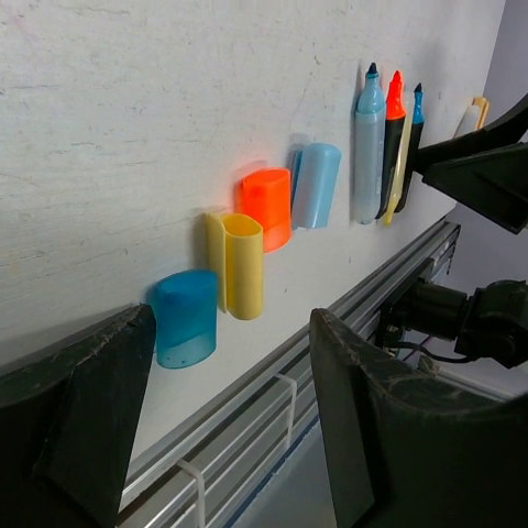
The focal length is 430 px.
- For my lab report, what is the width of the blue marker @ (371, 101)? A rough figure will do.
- 2 cm
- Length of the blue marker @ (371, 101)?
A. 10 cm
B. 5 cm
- A. 10 cm
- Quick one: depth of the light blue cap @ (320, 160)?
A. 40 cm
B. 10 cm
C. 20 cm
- C. 20 cm
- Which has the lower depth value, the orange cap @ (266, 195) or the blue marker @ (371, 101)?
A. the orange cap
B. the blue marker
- A. the orange cap
